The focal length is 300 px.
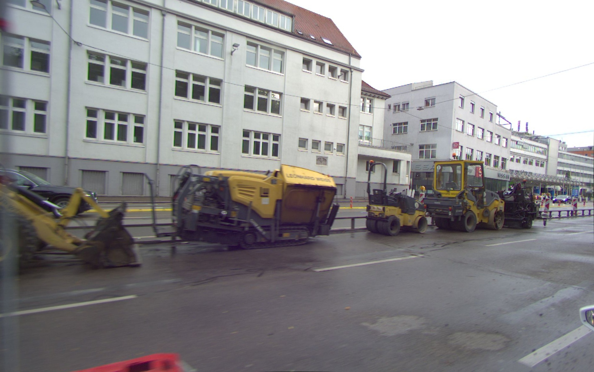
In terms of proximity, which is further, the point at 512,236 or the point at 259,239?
the point at 512,236

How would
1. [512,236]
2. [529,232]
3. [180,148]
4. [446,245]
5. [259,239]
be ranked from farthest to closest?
[180,148] > [529,232] > [512,236] > [446,245] > [259,239]

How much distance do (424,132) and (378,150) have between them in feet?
55.8

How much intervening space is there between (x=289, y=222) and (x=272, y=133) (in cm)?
2231

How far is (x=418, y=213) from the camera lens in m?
11.3

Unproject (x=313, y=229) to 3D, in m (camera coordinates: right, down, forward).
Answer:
(0.39, 1.08, 8.37)

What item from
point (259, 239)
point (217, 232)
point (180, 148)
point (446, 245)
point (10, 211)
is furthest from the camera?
point (180, 148)

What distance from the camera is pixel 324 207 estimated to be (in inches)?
335

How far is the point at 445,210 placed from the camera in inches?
443

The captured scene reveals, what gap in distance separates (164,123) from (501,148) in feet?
208

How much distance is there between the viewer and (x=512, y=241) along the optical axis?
8.99 meters

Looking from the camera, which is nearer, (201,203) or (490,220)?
(201,203)

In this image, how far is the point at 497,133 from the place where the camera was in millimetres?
58913

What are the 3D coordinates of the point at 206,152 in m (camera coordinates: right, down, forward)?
(-7.73, -2.81, 25.28)

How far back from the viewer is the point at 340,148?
3259cm

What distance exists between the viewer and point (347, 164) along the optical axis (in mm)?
32912

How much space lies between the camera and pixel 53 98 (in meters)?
20.1

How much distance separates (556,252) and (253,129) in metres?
23.6

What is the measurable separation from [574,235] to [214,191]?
489 inches

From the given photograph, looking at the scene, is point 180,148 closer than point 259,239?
No

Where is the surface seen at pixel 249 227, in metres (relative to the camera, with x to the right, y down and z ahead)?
(-1.21, 0.91, 7.45)

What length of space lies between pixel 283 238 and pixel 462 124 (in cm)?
4943

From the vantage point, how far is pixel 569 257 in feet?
22.9
